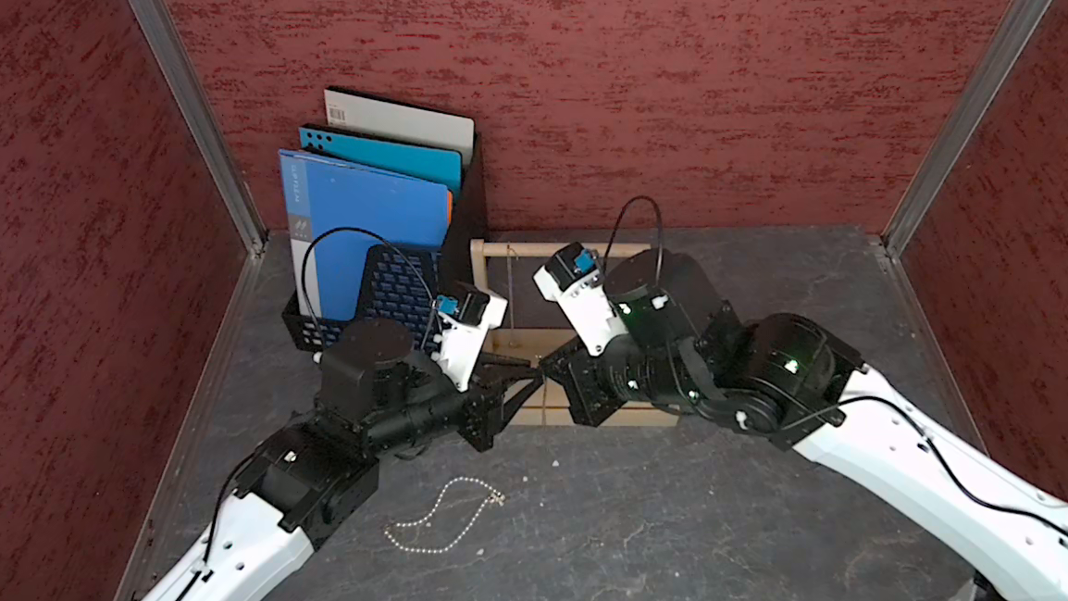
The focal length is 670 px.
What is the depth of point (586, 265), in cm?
55.3
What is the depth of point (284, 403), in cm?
101.0
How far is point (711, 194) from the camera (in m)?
1.201
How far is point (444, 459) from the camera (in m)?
0.945
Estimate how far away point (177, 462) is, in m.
1.000
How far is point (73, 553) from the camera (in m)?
0.798
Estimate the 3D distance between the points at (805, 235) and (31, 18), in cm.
116.8
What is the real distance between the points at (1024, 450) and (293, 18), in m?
1.198
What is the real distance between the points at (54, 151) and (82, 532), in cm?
45.5
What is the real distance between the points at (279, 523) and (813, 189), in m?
1.043
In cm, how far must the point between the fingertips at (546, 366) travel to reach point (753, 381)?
26.5
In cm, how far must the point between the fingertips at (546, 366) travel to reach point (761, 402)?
26.6
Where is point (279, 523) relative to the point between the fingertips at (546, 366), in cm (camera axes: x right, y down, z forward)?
-19.0, 9.4, -18.5
